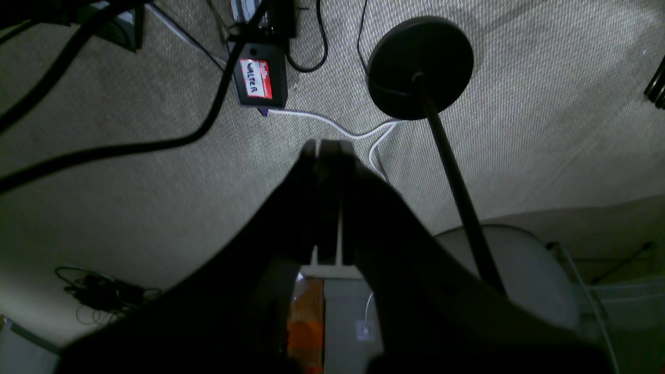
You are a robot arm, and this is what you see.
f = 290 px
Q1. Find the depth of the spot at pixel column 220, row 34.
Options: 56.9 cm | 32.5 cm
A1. 56.9 cm

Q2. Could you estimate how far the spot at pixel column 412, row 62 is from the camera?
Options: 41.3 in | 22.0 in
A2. 22.0 in

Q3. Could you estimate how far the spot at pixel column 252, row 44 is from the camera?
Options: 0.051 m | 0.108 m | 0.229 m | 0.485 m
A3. 0.485 m

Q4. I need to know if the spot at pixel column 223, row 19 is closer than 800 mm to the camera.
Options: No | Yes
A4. Yes

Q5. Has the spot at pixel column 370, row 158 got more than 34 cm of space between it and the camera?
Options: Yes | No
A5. Yes

